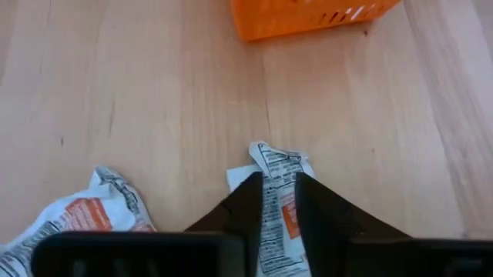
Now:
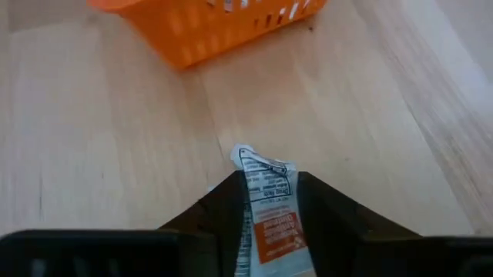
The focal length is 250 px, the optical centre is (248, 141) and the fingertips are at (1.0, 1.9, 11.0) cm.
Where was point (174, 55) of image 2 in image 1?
[247, 27]
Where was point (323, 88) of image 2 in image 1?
[365, 87]
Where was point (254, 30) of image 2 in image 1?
[318, 22]
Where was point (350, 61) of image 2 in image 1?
[394, 68]
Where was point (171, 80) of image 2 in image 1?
[236, 48]
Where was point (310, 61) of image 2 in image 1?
[359, 60]
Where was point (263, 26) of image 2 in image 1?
[326, 21]
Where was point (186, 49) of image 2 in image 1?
[260, 25]
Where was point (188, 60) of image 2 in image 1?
[258, 35]
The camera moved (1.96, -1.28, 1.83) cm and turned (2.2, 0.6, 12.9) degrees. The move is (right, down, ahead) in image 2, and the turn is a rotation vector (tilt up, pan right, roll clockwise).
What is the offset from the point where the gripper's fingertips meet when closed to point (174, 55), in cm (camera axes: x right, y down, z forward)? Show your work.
Match in image 1: (247, 27)
Lens distortion: small
Corrected for the turn = (247, 27) rotated by (-2.2, -0.6, -12.9) degrees = (220, 42)
Shift in x = 220 - 174 = 46 px
Pixels from centre = 220 - 248 = -28 px
Depth = (focal length × move right - pixels from centre × move ahead) / shift = (250 × 1.96 - (-28) × 1.83) / 46 = (490 - (-51.24)) / 46 = 541.24 / 46 = 11.8 cm
Right of the camera = (x - centre x) × depth / focal length = (174 - 248) × 11.8 / 250 = -3.5 cm
Down from the camera = (y - centre y) × depth / focal length = (55 - 141) × 11.8 / 250 = -4.1 cm
From the fingertips = (right, down, depth) - fingertips = (-3.5, -4.1, 11.8) - (1.0, 1.9, 11.0) = (-4.5, -6.0, 0.8) cm
Between the fingers? no
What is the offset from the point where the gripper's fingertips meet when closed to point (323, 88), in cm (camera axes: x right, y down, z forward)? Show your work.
Match in image 1: (365, 87)
Lens distortion: small
Corrected for the turn = (365, 87) rotated by (-2.2, -0.6, -12.9) degrees = (347, 73)
Shift in x = 347 - 323 = 24 px
Pixels from centre = 347 - 248 = 99 px
Depth = (focal length × move right - pixels from centre × move ahead) / shift = (250 × 1.96 - 99 × 1.83) / 24 = (490 - 181.17) / 24 = 308.83 / 24 = 12.9 cm
Right of the camera = (x - centre x) × depth / focal length = (323 - 248) × 12.9 / 250 = 3.9 cm
Down from the camera = (y - centre y) × depth / focal length = (88 - 141) × 12.9 / 250 = -2.7 cm
From the fingertips = (right, down, depth) - fingertips = (3.9, -2.7, 12.9) - (1.0, 1.9, 11.0) = (2.9, -4.6, 1.9) cm
Between the fingers? no
